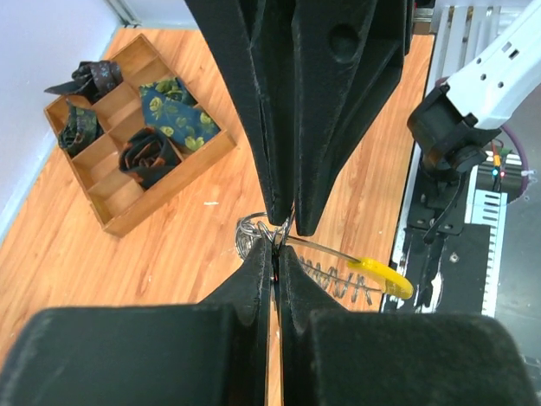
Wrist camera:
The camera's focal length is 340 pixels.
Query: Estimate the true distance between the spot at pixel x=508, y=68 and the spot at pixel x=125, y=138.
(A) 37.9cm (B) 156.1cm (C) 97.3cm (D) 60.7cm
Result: D
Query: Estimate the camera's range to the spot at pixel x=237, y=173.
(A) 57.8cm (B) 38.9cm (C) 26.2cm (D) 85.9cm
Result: A
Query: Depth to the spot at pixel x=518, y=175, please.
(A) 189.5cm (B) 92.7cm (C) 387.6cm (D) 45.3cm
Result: D
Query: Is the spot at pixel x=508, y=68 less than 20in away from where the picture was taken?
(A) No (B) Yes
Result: B
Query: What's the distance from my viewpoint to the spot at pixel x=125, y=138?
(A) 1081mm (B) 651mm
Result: B
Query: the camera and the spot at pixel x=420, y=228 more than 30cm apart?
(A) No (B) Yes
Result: B
